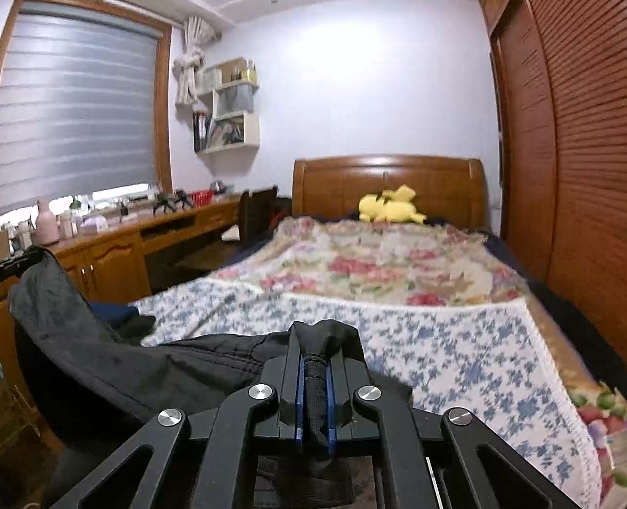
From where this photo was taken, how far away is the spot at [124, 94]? 158.5 centimetres
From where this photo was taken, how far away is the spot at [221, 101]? 214.6 centimetres
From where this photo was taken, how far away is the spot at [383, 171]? 203.9 centimetres
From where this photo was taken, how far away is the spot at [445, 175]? 191.3 centimetres
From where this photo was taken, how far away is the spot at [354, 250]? 167.8 centimetres
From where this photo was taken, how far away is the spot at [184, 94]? 189.2 centimetres
